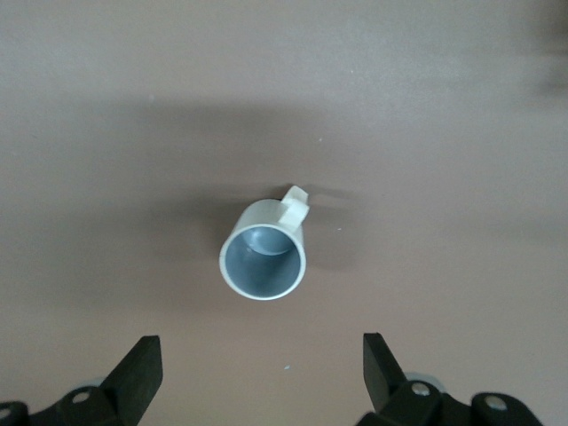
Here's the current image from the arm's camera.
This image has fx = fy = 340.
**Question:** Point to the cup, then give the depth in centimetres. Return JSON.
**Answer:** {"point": [264, 258], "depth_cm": 43.8}

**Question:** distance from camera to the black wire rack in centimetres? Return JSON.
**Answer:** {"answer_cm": null}

